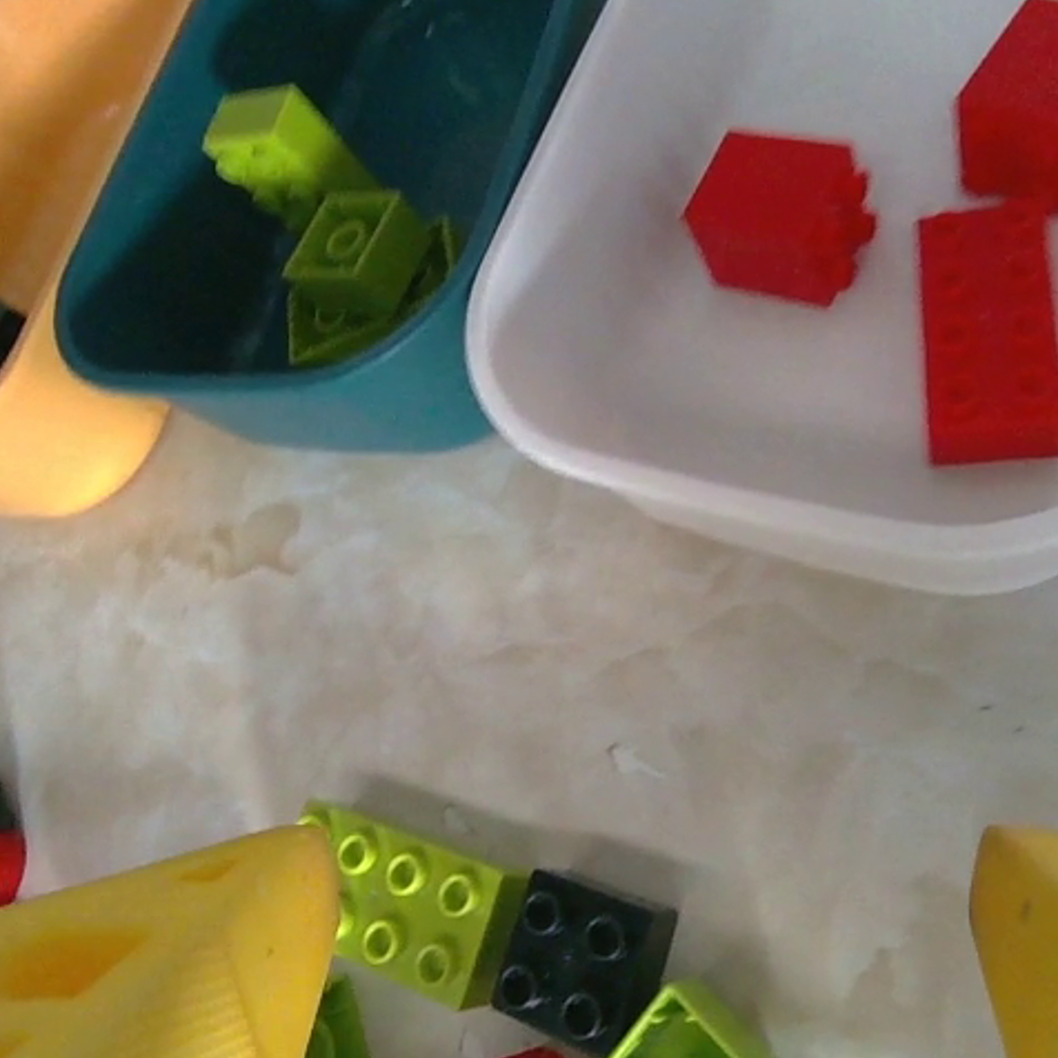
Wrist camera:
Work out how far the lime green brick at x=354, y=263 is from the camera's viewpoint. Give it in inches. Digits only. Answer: 10.4
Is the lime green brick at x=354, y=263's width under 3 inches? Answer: Yes.
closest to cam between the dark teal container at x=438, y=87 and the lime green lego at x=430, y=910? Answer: lime green lego
